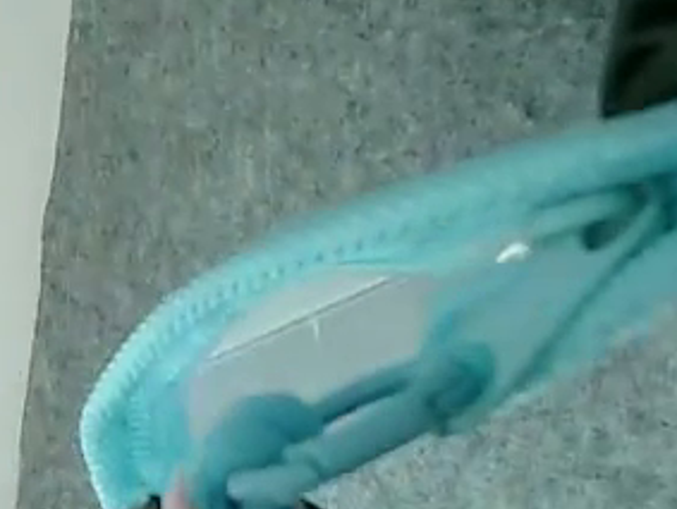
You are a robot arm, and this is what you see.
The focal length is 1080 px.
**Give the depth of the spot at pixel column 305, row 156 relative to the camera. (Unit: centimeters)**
Estimated at 39 cm.

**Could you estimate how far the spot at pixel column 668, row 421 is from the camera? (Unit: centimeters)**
Approximately 31 cm.

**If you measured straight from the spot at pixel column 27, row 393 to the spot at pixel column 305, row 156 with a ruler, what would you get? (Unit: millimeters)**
Approximately 214 mm.

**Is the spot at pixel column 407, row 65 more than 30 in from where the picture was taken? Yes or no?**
no

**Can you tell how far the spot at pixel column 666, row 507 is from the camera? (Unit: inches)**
12 in, roughly.

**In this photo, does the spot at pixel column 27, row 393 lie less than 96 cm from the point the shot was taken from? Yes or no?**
yes

